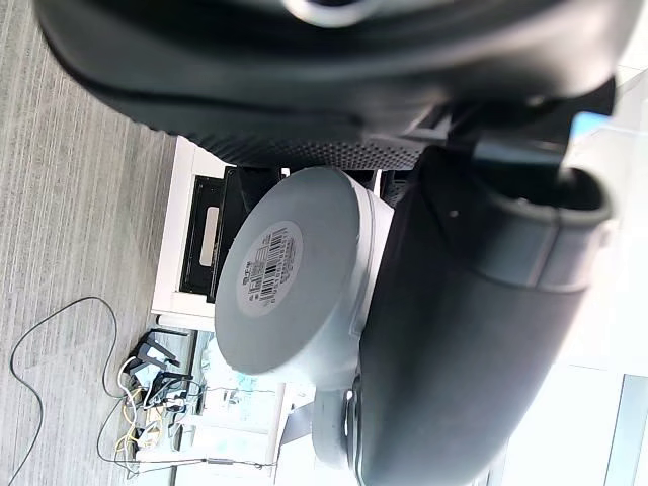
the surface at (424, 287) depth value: 5 centimetres
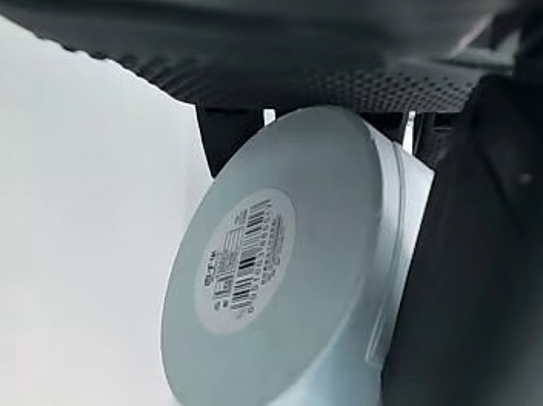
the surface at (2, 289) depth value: 36 centimetres
